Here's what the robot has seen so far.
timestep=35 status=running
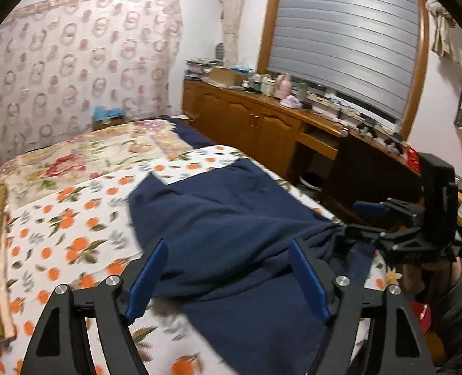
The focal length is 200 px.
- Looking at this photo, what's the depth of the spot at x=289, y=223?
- 0.8 ft.
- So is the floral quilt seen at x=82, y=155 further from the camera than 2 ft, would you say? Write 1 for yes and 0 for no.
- 1
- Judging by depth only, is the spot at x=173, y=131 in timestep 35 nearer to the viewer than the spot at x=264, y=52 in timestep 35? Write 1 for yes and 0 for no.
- 1
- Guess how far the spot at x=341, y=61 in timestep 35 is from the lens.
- 3.9 ft.
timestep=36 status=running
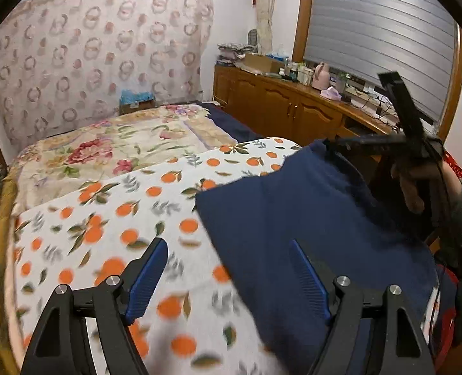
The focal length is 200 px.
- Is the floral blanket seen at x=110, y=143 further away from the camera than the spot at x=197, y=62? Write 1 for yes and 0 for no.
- 0
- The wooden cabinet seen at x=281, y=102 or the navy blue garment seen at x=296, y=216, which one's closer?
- The navy blue garment.
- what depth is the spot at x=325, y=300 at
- 0.2 ft.
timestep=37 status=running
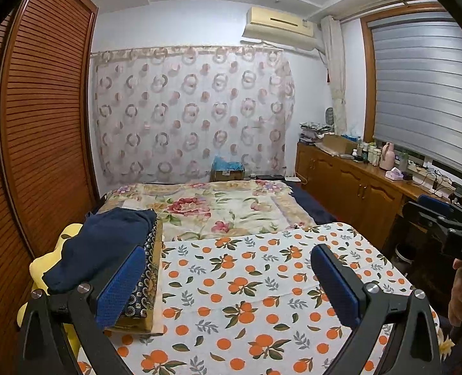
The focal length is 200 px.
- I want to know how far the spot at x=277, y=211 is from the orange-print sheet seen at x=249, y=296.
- 2.9 ft.
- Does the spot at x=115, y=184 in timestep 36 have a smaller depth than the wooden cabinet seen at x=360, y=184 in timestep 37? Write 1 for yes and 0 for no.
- 1
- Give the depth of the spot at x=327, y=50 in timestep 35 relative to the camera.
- 4.0 ft.
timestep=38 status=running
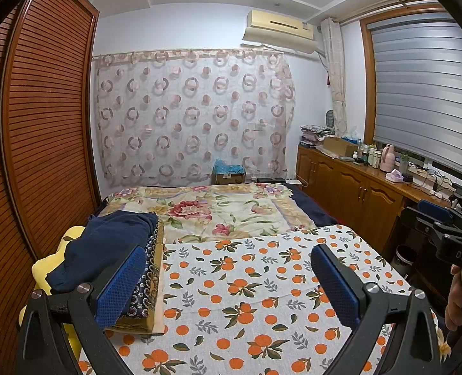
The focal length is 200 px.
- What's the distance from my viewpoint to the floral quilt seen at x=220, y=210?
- 3.8 ft.
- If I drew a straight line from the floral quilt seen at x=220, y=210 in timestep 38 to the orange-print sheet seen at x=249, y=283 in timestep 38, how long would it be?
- 2.7 ft.
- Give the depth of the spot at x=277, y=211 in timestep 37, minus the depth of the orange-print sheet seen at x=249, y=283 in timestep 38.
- 2.6 ft.
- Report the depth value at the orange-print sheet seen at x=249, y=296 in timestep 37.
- 1.0 ft.
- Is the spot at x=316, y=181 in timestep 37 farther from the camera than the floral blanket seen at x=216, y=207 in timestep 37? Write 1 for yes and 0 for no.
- 1
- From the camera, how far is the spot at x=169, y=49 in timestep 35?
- 5.3 ft.
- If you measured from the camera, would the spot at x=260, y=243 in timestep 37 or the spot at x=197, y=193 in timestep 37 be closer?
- The spot at x=260, y=243 in timestep 37.
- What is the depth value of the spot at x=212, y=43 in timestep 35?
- 6.2 ft.
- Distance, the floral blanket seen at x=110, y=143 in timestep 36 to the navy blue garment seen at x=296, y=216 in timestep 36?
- 3.1 ft.
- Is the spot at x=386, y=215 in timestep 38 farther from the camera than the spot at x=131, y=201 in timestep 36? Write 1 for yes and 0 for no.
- 1
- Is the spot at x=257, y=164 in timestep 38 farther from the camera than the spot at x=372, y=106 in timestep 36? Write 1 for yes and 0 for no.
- 1
